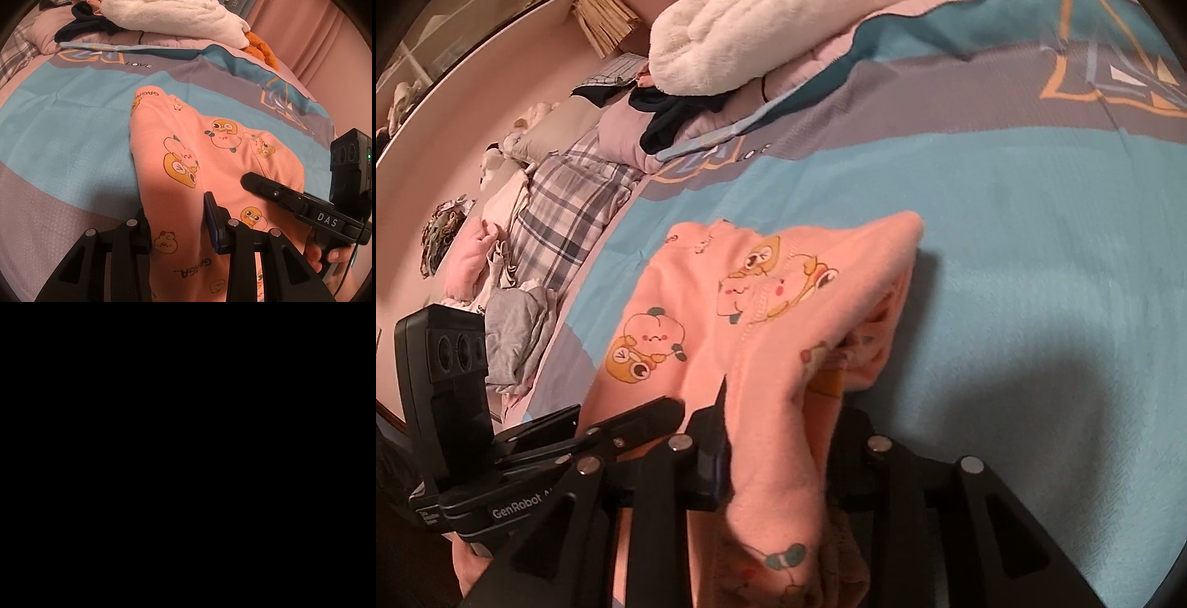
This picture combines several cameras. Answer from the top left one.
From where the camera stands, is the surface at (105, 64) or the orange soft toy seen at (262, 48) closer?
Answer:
The surface at (105, 64)
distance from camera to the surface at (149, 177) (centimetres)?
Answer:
8.9 cm
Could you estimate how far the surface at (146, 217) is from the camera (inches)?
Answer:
3.2 in
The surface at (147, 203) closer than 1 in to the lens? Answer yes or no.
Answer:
No
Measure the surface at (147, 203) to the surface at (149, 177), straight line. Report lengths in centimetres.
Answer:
1.7 cm
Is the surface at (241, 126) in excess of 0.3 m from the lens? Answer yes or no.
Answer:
No
